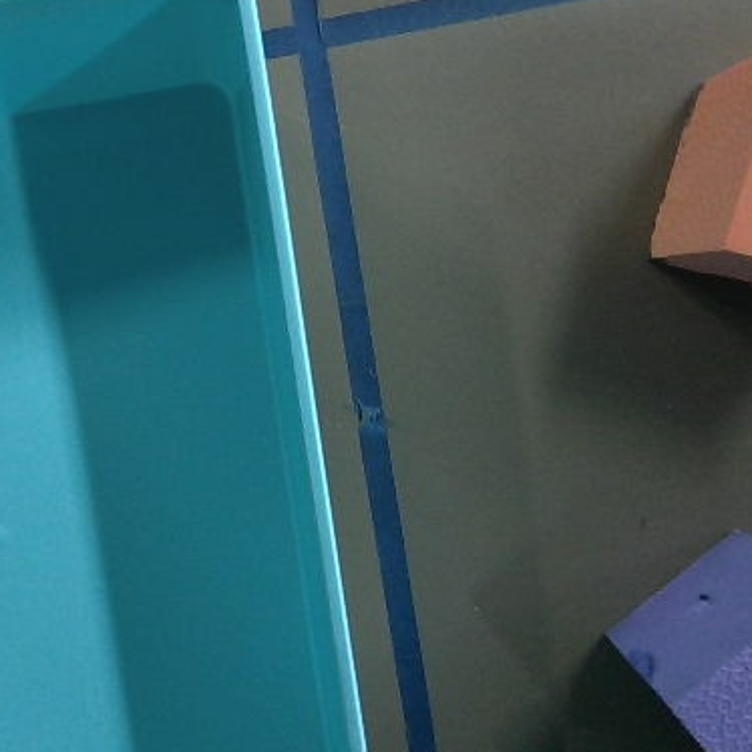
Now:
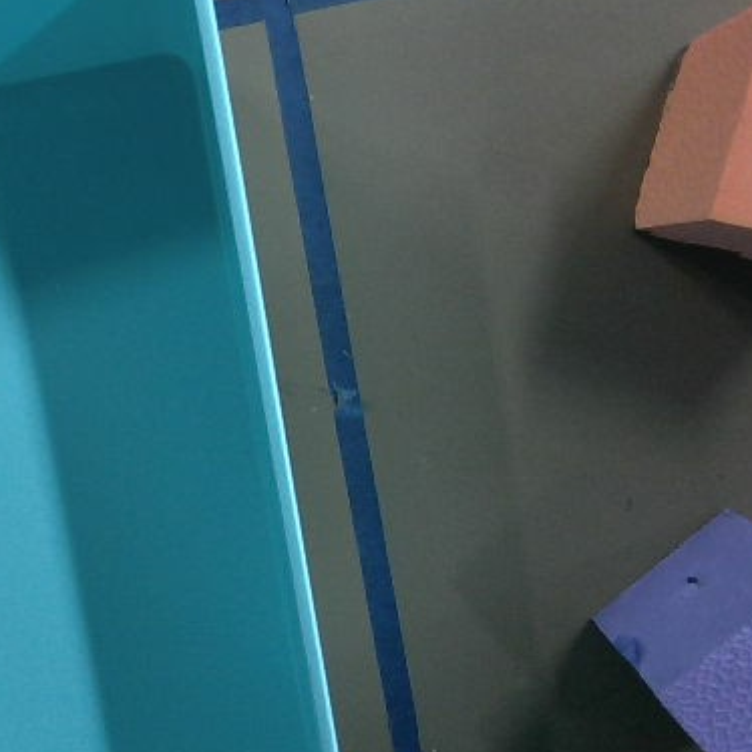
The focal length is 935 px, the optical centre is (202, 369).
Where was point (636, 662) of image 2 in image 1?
[648, 676]
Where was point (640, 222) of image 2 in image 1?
[656, 251]
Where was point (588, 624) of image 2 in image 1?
[602, 639]
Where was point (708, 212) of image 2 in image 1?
[723, 242]
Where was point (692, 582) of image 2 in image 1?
[704, 598]
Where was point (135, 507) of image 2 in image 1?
[165, 517]
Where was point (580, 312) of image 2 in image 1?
[597, 337]
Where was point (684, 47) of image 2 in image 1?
[699, 86]
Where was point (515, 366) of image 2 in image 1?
[534, 388]
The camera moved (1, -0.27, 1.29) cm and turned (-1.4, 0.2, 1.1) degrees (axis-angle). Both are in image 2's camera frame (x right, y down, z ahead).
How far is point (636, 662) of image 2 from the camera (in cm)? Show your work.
In image 1: (648, 676)
Lens distortion: small
With the camera's turn undone = (648, 676) rotated by (1.4, -0.2, -1.1) degrees = (646, 642)
Parallax in y = 642 - 662 = -20 px
Pixels from centre = 642 - 369 = 273 px
Depth = (focal length * move down - pixels from centre * move ahead) / parallax = (935 * (-0.27) - 273 * 1.29) / (-20) = (-252.45 - 352.17) / (-20) = -604.62 / (-20) = 30.2 cm
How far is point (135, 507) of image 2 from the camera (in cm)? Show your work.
In image 1: (165, 517)
Lens distortion: small
With the camera's turn undone = (165, 517) rotated by (1.4, -0.2, -1.1) degrees = (164, 494)
Parallax in x = 164 - 135 = 29 px
Pixels from centre = 164 - 202 = -38 px
Depth = (focal length * move right - pixels from centre * move ahead) / parallax = (935 * 1 - (-38) * 1.29) / 29 = (935 - (-49.02)) / 29 = 984.02 / 29 = 33.9 cm
